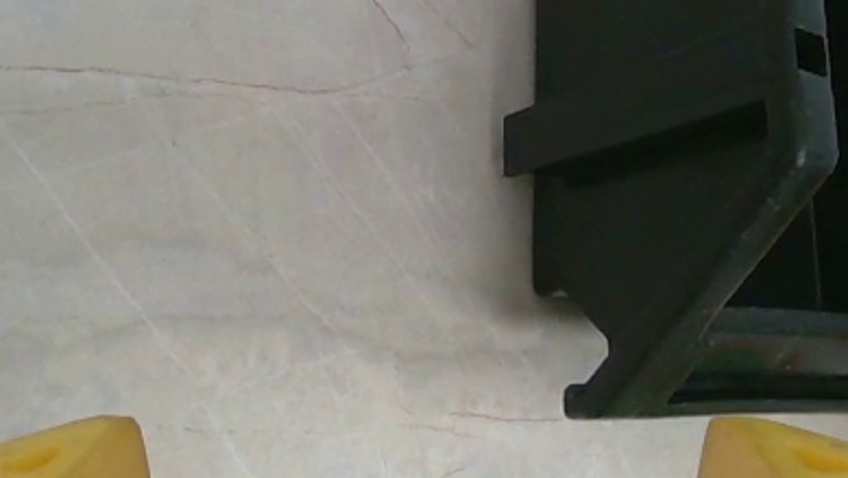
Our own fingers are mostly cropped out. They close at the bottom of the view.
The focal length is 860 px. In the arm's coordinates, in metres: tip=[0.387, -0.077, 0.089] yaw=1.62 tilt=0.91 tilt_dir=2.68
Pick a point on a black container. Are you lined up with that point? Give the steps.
Black container: pixel (818, 140)
Spot straight below the gripper: (208, 446)
Gap right in the picture ≈ 0.062 m
Gap up in the picture ≈ 0.044 m
Picture right, in the arm's axes = (cos(yaw), sin(yaw)) = (cos(1.62), sin(1.62)) = (-0.049, 0.999)
Picture up, in the arm's axes = (-sin(yaw), cos(yaw)) = (-0.999, -0.049)
Move = gap right × picture right + gap up × picture up = 0.062 × (-0.049, 0.999) + 0.044 × (-0.999, -0.049) = (-0.047, 0.060) m
Target = tip + move = (0.387, -0.077) + (-0.047, 0.060) = (0.340, -0.017) m
Length of the move = √((-0.047)² + 0.060²) = 0.076 m
Lined up (within 0.02 m)? 0.076 ≥ 0.02, so no
